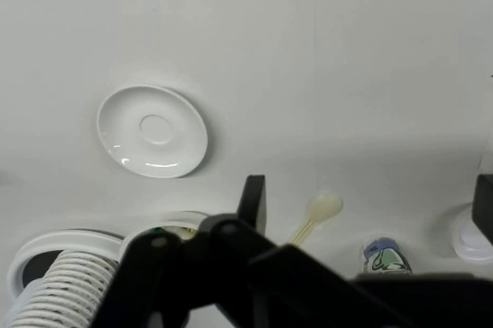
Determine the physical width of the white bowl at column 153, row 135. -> 4.7 inches.
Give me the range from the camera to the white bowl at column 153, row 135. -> 17.3 inches.
